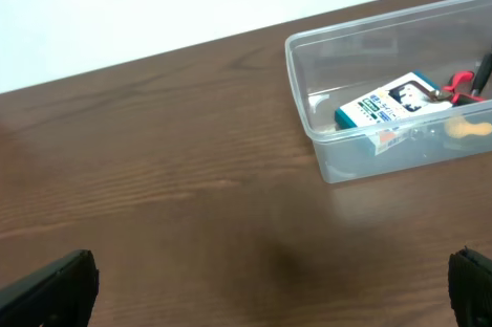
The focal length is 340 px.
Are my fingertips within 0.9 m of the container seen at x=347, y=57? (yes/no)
yes

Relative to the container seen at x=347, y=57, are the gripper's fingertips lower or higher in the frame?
lower

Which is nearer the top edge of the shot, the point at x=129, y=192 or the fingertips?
the point at x=129, y=192

